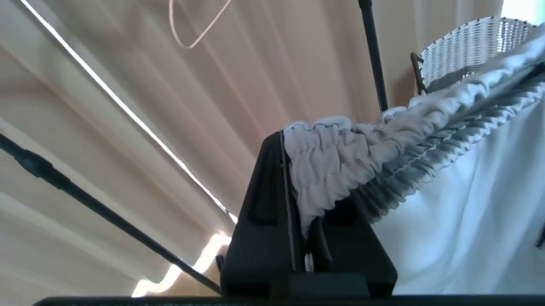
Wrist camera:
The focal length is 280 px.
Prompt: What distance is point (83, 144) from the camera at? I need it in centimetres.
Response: 82.0

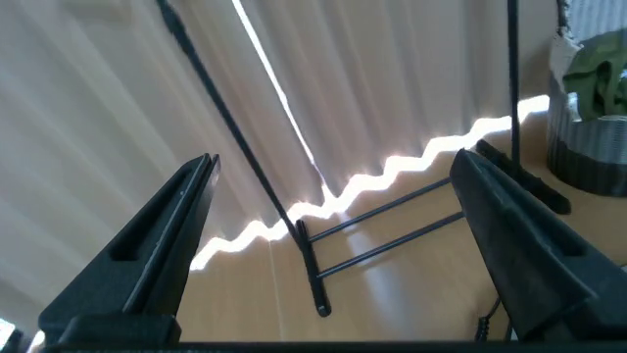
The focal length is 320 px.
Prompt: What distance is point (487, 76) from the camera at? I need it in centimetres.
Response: 117.2

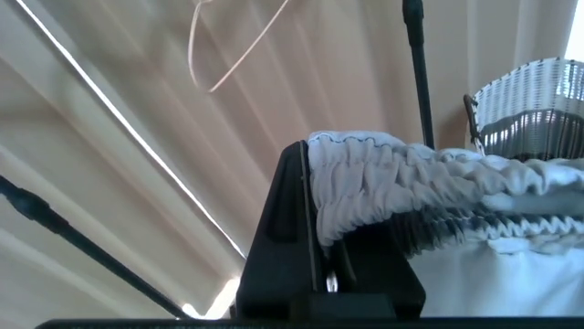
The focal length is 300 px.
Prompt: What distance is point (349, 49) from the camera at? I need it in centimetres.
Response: 83.5

